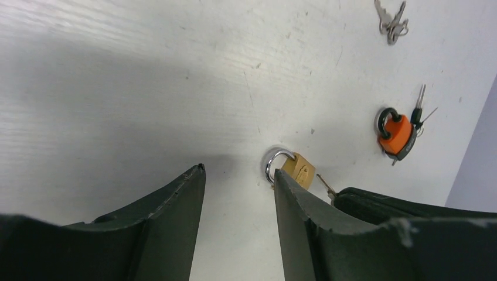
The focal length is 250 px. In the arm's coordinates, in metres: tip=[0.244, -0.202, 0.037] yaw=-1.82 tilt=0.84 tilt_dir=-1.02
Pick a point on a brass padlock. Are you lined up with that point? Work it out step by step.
Brass padlock: at (300, 170)
Going straight down, the gripper lands at: (212, 157)
Gap right in the image ≈ 0.077 m
Gap up in the image ≈ -0.026 m
Image right, in the arm's axes = (cos(yaw), sin(yaw)) = (cos(-1.82), sin(-1.82)) = (-0.247, -0.969)
Image up, in the arm's axes = (-sin(yaw), cos(yaw)) = (0.969, -0.247)
Move = gap right × image right + gap up × image up = 0.077 × (-0.247, -0.969) + (-0.026) × (0.969, -0.247) = (-0.044, -0.068) m
Target = tip + move = (0.244, -0.202) + (-0.044, -0.068) = (0.200, -0.270) m
Length of the move = √((-0.044)² + (-0.068)²) = 0.081 m
Lined up (within 0.02 m)? 0.081 ≥ 0.02, so no
